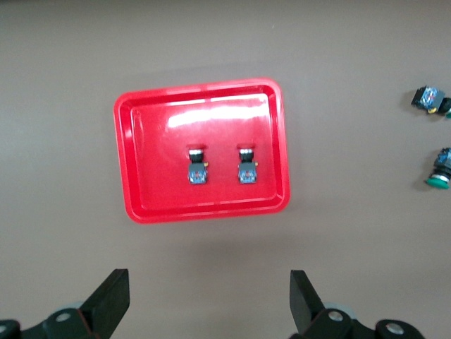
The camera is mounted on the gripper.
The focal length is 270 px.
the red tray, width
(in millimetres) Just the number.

329

